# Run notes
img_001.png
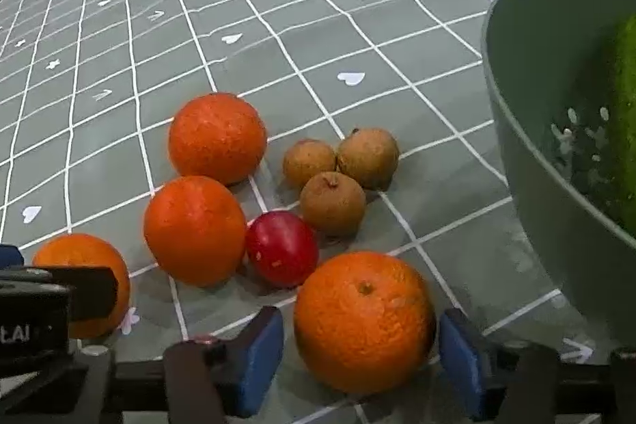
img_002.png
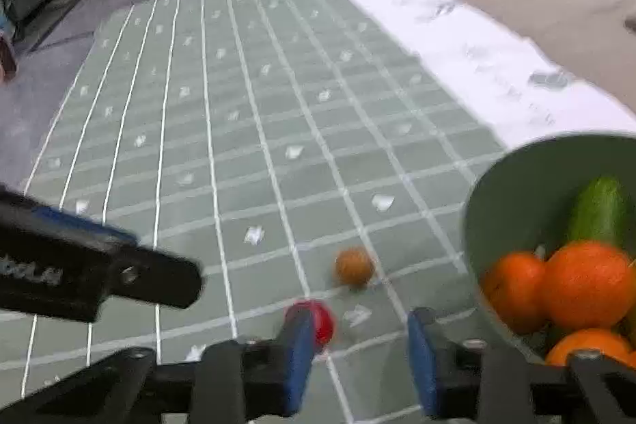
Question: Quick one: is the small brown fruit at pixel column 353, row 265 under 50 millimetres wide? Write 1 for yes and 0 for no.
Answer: 1

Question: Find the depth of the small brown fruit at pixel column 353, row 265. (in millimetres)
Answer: 301 millimetres

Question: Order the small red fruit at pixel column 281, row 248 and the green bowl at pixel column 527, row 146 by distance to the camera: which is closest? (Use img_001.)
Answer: The green bowl

